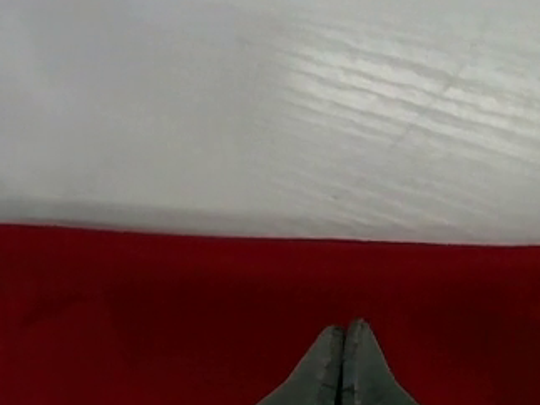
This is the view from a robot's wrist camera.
Operator: i need the depth for the red fabric located at (134, 333)
(A) 20.5 inches
(B) 9.5 inches
Robot: (B) 9.5 inches
Operator: i need the depth for the point at (529, 238)
(A) 4.6 inches
(B) 6.9 inches
Robot: (B) 6.9 inches
Operator: i need the depth for the counter located at (535, 49)
(A) 30.3 inches
(B) 14.3 inches
(C) 64.3 inches
(D) 6.7 inches
Robot: (D) 6.7 inches
Operator: i need the depth for the point at (12, 322)
(A) 10.8 inches
(B) 3.2 inches
(C) 5.8 inches
Robot: (A) 10.8 inches
Operator: i need the depth for the point at (315, 377)
(A) 1.4 inches
(B) 2.0 inches
(C) 4.2 inches
(D) 2.9 inches
Robot: (C) 4.2 inches
Operator: i need the depth for the point at (42, 77)
(A) 32.1 inches
(B) 5.8 inches
(C) 10.3 inches
(D) 18.1 inches
Robot: (C) 10.3 inches
Operator: Does the camera see the point at (345, 258) from a shorter distance than the point at (4, 56)?
(A) No
(B) Yes
Robot: (B) Yes
